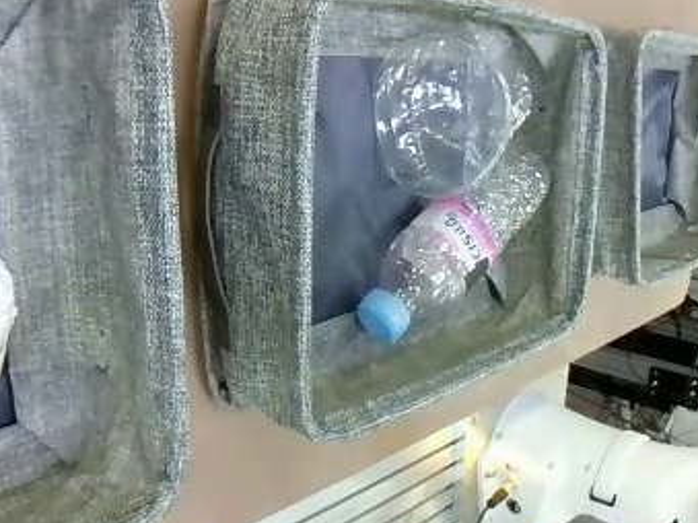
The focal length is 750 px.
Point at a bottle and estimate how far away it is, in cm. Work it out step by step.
Location: (449, 243)
Opposite edges: (420, 214), (483, 271)
Span in the image = √((483 − 420)² + (271 − 214)²) = 85 px
Real span ≈ 5.3 cm
Depth = focal length × real span ÷ span in the image = 750 × 5.3 ÷ 85 = 46.8 cm
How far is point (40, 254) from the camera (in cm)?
29.3
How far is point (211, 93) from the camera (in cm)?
33.0
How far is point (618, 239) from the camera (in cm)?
59.9
